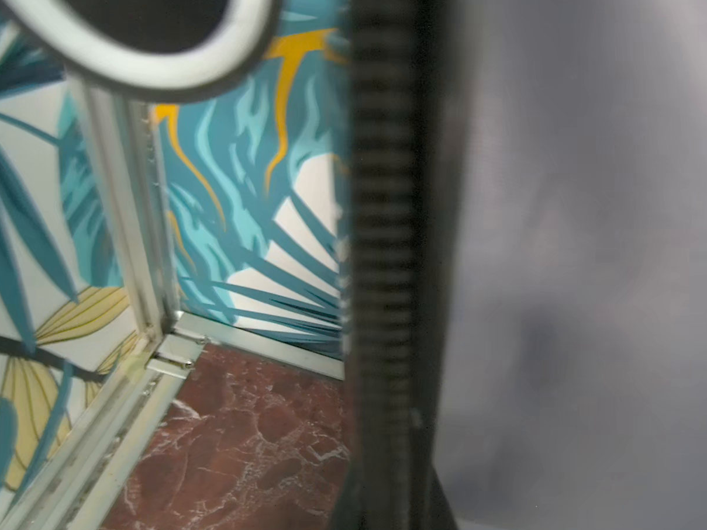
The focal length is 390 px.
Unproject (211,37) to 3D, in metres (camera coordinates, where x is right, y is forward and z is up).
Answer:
(-0.028, 0.080, 0.043)

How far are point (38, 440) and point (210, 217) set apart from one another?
23.3cm

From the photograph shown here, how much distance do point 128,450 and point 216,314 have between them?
150mm

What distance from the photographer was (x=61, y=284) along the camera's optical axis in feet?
1.13

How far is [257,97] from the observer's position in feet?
0.96

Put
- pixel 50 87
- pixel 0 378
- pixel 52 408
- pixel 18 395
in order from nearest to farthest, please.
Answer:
pixel 50 87 < pixel 0 378 < pixel 18 395 < pixel 52 408

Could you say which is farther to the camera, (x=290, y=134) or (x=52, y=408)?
(x=52, y=408)

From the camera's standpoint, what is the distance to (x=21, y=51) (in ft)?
0.80

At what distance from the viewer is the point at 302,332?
18.39 inches

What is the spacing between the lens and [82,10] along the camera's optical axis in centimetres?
7.6

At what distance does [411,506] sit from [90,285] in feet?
1.29

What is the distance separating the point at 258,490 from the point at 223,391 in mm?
96

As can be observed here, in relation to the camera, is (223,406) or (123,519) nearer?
(123,519)

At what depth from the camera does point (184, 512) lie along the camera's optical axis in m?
0.35

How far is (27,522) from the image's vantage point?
355 millimetres

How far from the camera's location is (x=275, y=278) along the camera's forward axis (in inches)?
16.47

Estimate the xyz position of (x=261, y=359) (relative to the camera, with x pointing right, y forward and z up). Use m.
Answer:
(-0.098, 0.446, -0.095)

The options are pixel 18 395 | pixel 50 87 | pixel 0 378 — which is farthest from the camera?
pixel 18 395

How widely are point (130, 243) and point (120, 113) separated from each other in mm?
126

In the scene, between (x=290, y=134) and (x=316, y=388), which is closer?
(x=290, y=134)

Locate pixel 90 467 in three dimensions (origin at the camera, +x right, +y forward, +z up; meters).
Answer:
(-0.225, 0.372, -0.162)

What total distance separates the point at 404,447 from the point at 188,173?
0.34 meters

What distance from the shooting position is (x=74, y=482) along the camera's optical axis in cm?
36.6
